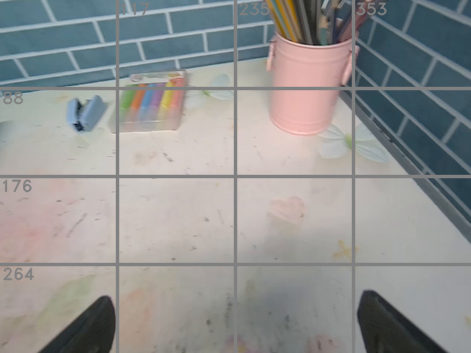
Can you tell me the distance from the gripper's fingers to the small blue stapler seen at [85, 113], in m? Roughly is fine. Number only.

0.37

